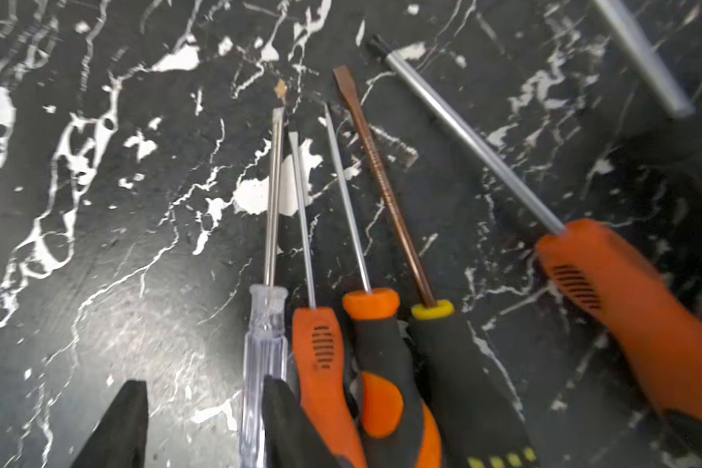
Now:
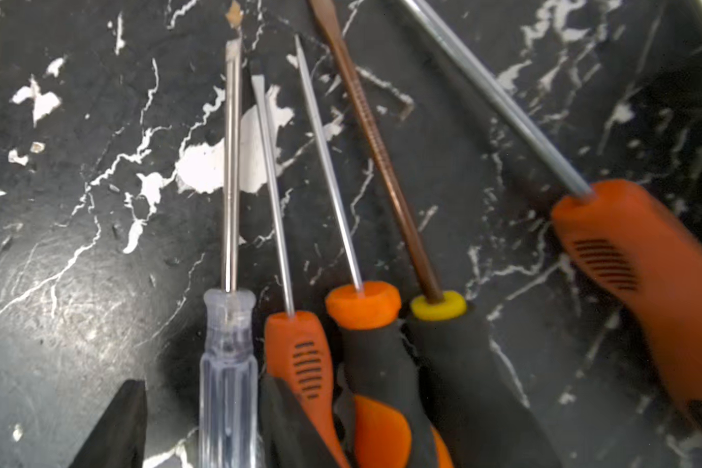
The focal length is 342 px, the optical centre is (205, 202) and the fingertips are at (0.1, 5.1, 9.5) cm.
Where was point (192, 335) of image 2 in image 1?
[240, 319]
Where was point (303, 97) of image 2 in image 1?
[329, 148]
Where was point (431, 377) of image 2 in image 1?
[428, 368]
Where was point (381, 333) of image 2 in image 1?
[382, 323]
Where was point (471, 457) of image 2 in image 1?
[452, 426]
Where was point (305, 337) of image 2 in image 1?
[321, 323]
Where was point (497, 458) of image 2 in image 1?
[471, 427]
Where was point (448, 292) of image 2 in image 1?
[442, 301]
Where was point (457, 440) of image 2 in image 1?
[443, 413]
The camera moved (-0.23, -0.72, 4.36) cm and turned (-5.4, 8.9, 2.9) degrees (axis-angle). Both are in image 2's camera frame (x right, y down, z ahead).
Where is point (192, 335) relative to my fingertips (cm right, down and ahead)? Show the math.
Same point in image 1: (240, 319)
Lens distortion: small
Without the rotation = (240, 319) rotated by (5.4, -8.9, -2.9) degrees = (191, 283)
Shift in y = 283 - 335 = -52 px
Pixels from centre = 283 - 202 = 81 px
Depth = (focal length × move down - pixels from centre × move ahead) / shift = (342 × (-0.72) - 81 × 4.36) / (-52) = (-246.24 - 353.16) / (-52) = -599.4 / (-52) = 11.5 cm
Right of the camera ≈ -0.5 cm
Down from the camera ≈ 4.2 cm
From the fingertips = (right, down, depth) - fingertips = (-0.5, 4.2, 11.5) - (0.1, 5.1, 9.5) = (-0.6, -0.9, 2.0) cm
Between the fingers? no
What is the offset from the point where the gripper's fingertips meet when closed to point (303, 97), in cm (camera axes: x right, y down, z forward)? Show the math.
Same point in image 1: (329, 148)
Lens distortion: small
Without the rotation = (329, 148) rotated by (5.4, -8.9, -2.9) degrees = (270, 113)
Shift in x = 270 - 303 = -33 px
Pixels from centre = 270 - 205 = 65 px
Depth = (focal length × move right - pixels from centre × move ahead) / shift = (342 × (-0.23) - 65 × 4.36) / (-33) = (-78.66 - 283.4) / (-33) = -362.06 / (-33) = 11.0 cm
Right of the camera ≈ 3.2 cm
Down from the camera ≈ -3.2 cm
From the fingertips = (right, down, depth) - fingertips = (3.2, -3.2, 11.0) - (0.1, 5.1, 9.5) = (3.1, -8.3, 1.5) cm
Between the fingers? no
